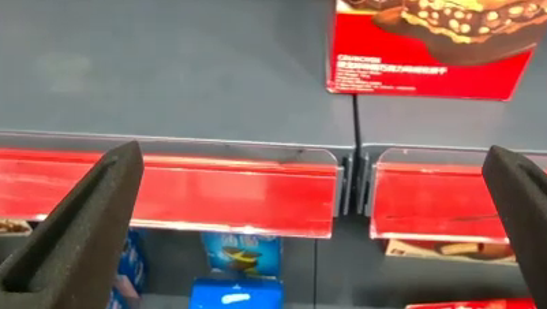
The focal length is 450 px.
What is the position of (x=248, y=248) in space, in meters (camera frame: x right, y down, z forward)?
(-0.031, 0.119, 0.559)

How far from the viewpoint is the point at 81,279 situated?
84mm

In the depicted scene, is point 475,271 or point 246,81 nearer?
point 246,81

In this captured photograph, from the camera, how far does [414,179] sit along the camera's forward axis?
0.212 meters

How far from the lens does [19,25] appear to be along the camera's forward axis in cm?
30.1

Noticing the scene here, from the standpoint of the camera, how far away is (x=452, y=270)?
1.977ft

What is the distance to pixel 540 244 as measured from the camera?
9.4cm

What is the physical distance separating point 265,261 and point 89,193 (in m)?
0.493

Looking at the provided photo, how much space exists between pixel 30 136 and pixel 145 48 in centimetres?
8.6

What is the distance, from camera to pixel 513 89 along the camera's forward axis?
0.232 meters

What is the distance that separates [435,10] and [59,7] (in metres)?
0.250

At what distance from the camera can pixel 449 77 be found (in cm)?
22.9

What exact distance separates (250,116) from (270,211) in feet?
0.166

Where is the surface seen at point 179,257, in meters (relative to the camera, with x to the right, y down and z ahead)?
(-0.129, 0.143, 0.610)

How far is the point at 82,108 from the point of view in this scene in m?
0.245

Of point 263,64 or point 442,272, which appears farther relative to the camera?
point 442,272

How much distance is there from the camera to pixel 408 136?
0.222 metres

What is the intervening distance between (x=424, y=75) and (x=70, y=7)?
242 mm

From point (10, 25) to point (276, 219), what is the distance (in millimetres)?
225

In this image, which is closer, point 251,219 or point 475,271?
point 251,219

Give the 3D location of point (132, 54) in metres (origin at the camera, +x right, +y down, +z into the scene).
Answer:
(-0.086, -0.061, 0.276)
